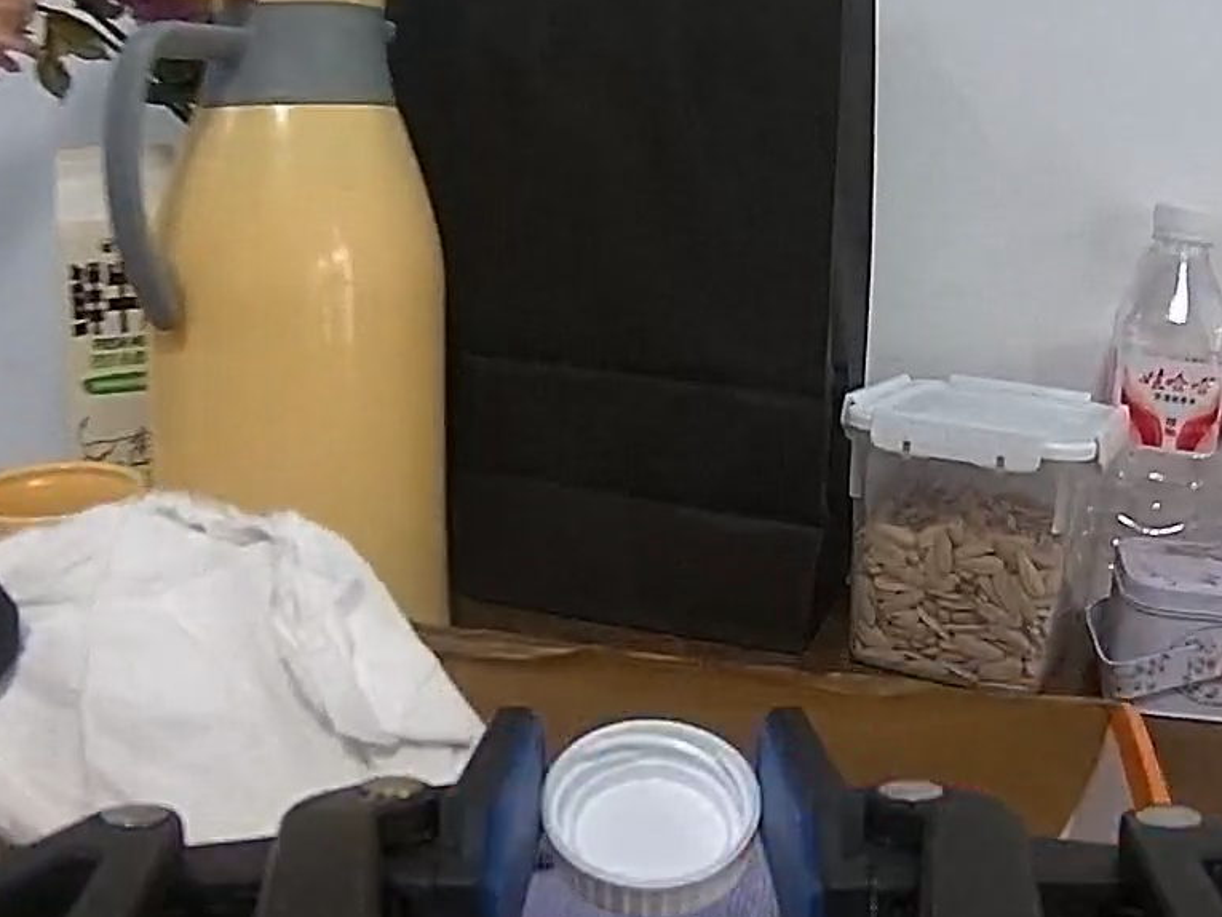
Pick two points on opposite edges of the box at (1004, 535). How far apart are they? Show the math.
Actual span: about 10.7 cm
Edges: (855, 514), (1086, 547)
Span in pixels = sqrt((1086 - 855)^2 + (547 - 514)^2) = 233 px
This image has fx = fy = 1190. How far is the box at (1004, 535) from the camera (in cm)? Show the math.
Depth = focal length * actual span / span in pixels = 1190 * 10.7 / 233 = 54.6 cm
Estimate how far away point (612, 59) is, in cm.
55.4
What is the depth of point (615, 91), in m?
0.557
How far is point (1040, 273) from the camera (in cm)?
61.0
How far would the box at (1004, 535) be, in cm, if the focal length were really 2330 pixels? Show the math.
Depth = focal length * actual span / span in pixels = 2330 * 10.7 / 233 = 107.0 cm
